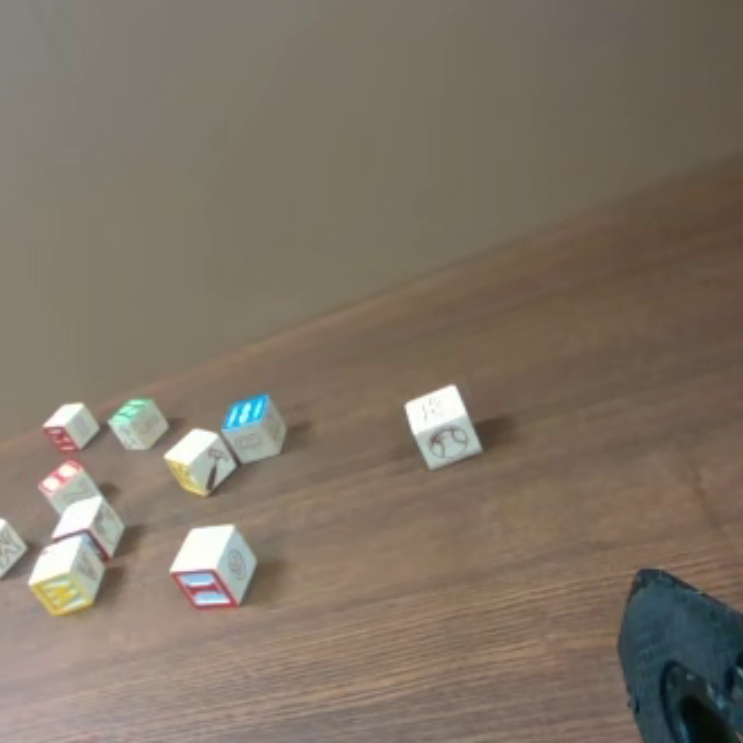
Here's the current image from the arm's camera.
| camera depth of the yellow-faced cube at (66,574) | 423mm |
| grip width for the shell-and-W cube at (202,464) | 38mm |
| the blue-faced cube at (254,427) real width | 37mm |
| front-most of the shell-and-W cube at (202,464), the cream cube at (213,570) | The cream cube |
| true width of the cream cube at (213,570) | 38mm |
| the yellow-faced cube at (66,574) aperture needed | 42mm |
